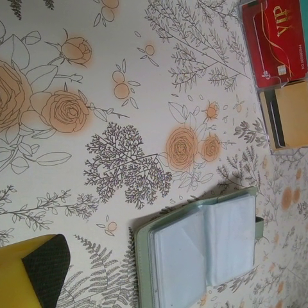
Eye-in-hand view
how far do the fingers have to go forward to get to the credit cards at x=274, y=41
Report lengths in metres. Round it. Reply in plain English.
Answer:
Looking down the gripper's axis, the fingertips are behind the credit cards at x=274, y=41 by 0.23 metres.
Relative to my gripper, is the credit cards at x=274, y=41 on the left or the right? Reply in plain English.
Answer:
Relative to the end effector, the credit cards at x=274, y=41 falls on the right.
